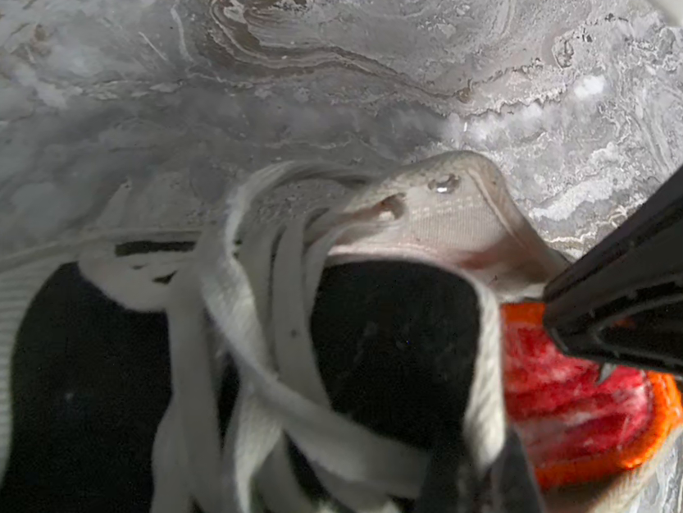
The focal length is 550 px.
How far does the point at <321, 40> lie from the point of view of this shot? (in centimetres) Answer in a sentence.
The camera is 22.9 cm from the point at <321, 40>.

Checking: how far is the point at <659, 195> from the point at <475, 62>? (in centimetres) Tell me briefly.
15.0 cm or so.

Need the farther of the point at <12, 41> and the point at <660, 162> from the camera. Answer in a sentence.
The point at <660, 162> is further away.

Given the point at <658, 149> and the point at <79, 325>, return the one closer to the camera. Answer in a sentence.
The point at <79, 325> is nearer the lens.

